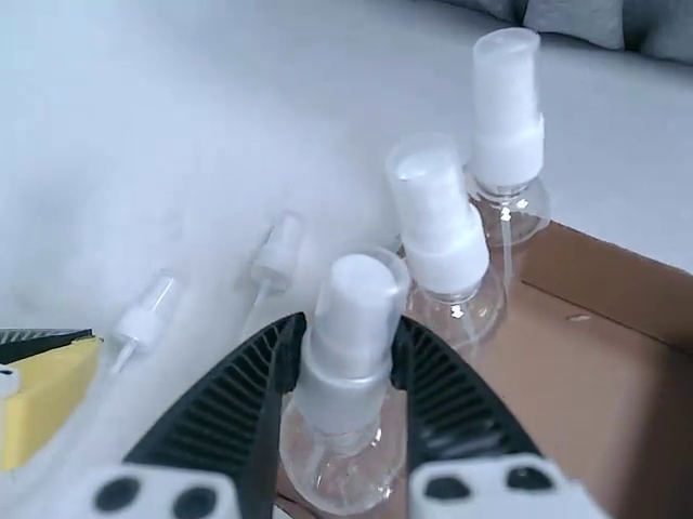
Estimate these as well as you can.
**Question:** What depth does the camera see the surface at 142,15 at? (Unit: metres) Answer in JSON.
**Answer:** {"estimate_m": 0.412}

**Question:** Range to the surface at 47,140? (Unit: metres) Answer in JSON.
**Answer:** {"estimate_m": 0.345}

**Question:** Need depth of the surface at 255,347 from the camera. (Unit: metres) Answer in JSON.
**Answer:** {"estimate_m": 0.116}

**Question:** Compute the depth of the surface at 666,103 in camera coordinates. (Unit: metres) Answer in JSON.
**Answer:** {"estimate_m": 0.320}

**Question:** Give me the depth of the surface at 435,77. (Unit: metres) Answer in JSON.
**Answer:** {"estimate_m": 0.347}

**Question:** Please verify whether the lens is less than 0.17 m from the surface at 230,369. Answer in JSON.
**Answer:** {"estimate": true}

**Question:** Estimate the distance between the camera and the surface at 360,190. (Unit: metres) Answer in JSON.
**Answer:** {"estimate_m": 0.302}

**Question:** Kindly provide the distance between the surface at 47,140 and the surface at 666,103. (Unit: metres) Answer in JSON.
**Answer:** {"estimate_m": 0.422}

